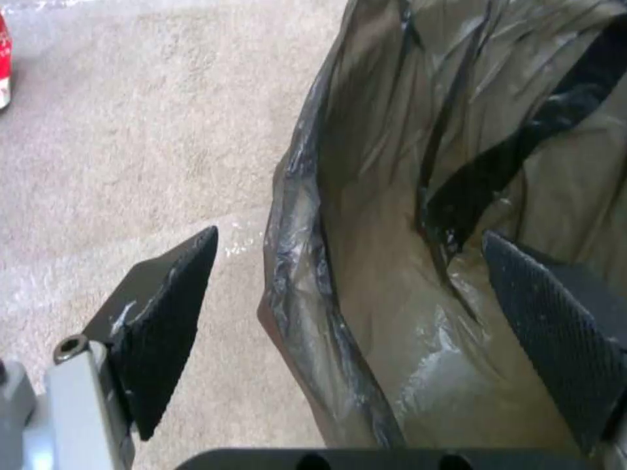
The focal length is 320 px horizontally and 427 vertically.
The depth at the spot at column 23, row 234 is 14.2 inches.
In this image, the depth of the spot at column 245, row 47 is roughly 19.8 inches.
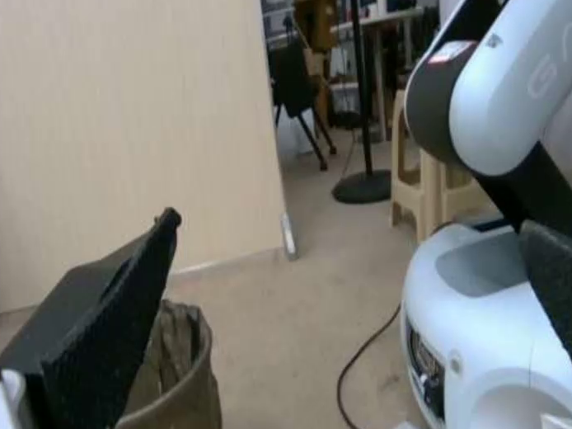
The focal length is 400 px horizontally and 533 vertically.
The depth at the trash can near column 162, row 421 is 20.1 inches.
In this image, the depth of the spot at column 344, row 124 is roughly 141.9 inches.
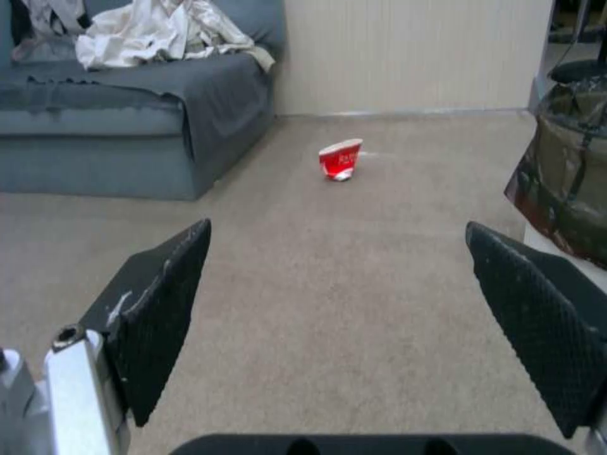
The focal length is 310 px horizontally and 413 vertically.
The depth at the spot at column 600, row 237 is 17.2 inches.
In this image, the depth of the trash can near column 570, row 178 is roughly 17.9 inches.
